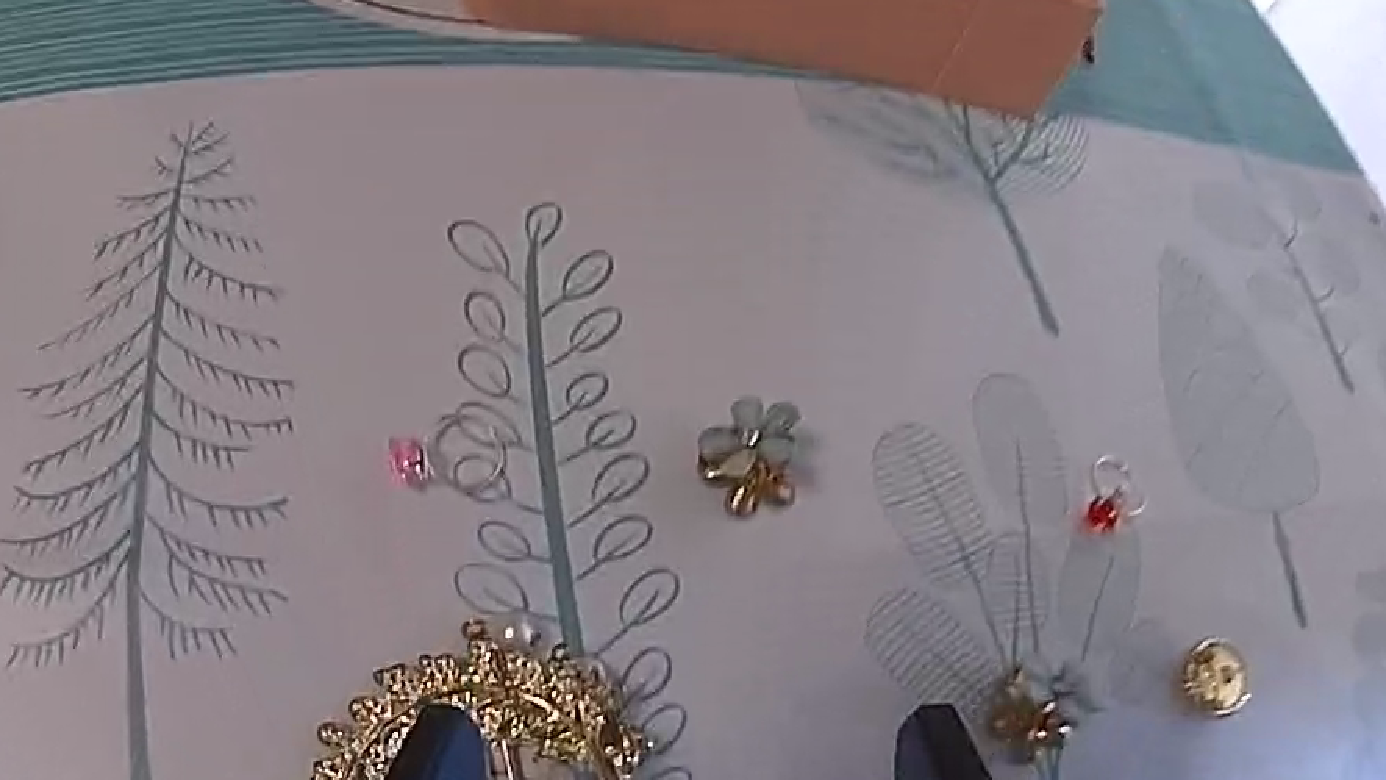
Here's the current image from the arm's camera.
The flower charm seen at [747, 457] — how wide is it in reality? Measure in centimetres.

Roughly 2.0 centimetres.

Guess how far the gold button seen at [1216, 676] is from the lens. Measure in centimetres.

19.8 centimetres or so.

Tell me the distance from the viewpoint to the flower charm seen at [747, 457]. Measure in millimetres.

Looks like 199 millimetres.

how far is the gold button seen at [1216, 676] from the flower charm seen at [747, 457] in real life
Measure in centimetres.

About 12.3 centimetres, straight-line.

